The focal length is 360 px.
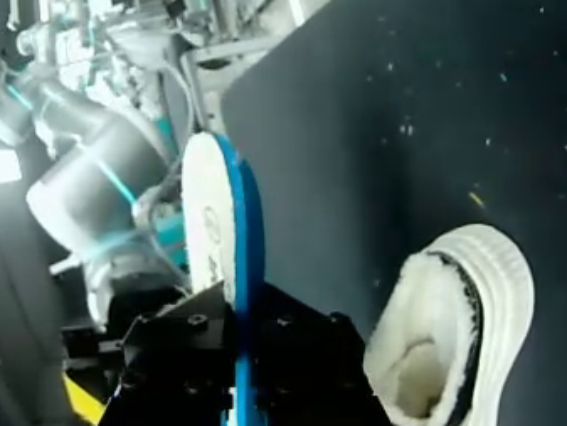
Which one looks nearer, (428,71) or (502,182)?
(502,182)

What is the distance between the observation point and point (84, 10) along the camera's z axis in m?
1.353

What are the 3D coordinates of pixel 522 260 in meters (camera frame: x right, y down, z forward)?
(0.129, 0.030, 0.160)

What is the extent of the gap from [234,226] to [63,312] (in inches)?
201.36

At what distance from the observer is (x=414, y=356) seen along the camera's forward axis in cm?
21.3

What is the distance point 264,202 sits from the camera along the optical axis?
62.0cm

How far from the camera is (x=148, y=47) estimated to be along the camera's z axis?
11.500ft

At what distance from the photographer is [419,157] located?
222 millimetres

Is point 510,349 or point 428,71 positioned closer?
point 510,349

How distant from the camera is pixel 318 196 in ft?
1.302

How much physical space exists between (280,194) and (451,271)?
384mm

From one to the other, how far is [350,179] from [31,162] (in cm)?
463.0

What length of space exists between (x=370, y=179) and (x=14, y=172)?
379.0 cm

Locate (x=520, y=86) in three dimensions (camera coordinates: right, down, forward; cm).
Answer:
(11.4, -5.3, 13.3)

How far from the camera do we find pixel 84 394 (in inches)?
5.16

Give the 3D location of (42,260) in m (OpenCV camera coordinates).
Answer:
(-3.037, 0.727, 3.806)

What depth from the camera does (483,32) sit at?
13.9 cm

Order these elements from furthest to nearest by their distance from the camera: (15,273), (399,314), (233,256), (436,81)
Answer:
(15,273)
(399,314)
(436,81)
(233,256)

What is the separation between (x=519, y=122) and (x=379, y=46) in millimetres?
115

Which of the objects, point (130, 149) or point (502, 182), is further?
point (130, 149)

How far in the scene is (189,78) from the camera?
3.970 feet

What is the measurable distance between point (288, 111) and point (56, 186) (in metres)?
0.277

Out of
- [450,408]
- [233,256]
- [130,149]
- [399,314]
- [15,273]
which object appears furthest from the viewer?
[15,273]
